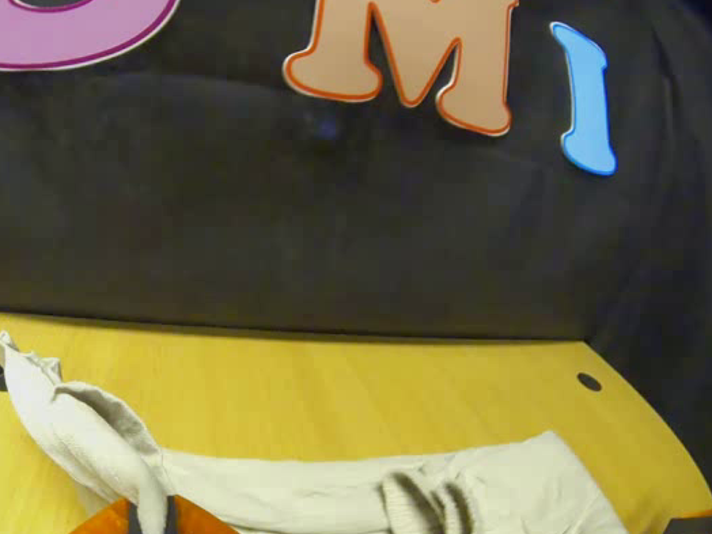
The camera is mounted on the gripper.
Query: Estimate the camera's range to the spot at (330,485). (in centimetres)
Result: 32 centimetres
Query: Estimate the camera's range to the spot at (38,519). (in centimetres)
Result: 19 centimetres
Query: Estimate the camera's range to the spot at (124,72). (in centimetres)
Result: 34 centimetres
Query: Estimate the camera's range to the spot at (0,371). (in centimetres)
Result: 33 centimetres
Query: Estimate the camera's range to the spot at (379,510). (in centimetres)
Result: 30 centimetres
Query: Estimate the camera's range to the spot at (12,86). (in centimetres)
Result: 29 centimetres
